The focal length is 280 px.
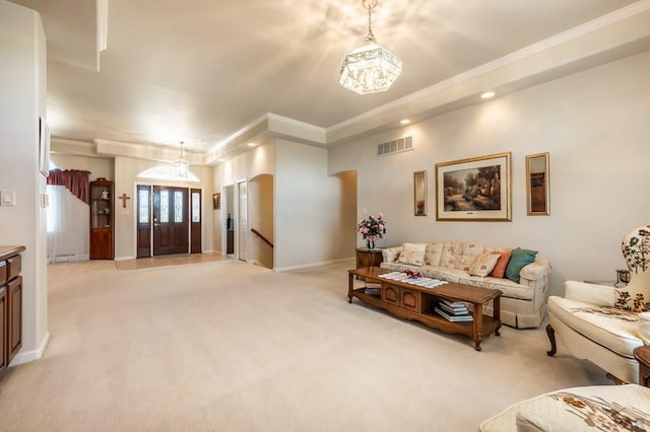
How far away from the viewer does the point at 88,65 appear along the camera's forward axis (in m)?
3.13

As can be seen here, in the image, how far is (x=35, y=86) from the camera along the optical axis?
2.28 metres

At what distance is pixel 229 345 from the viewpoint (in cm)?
259

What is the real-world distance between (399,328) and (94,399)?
2.62 m

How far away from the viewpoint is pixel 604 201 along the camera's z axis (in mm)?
3092

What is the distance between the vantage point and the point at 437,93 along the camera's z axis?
420 cm

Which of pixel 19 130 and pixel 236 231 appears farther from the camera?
pixel 236 231

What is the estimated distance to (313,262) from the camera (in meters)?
6.68

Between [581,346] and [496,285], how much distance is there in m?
1.24

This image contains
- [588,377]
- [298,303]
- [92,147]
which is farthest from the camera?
[92,147]

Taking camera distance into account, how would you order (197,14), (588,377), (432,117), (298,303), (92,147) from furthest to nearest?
(92,147), (432,117), (298,303), (197,14), (588,377)

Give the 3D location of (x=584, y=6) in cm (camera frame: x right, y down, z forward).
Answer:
(248, -201, 263)

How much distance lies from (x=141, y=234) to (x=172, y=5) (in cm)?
710

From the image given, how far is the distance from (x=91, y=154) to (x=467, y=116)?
910 cm

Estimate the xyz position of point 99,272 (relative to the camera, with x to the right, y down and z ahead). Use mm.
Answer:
(-4776, 1191, 5812)

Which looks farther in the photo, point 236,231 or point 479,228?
point 236,231

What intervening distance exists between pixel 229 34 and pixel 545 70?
11.9 ft

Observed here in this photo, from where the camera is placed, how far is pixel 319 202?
6793 mm

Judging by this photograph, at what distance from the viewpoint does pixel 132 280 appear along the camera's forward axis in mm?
5109

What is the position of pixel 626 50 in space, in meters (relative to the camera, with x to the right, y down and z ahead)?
(3.09, -1.71, 2.83)

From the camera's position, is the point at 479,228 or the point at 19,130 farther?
the point at 479,228

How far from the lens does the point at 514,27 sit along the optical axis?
2.91 m

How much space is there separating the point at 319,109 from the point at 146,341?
4369 mm
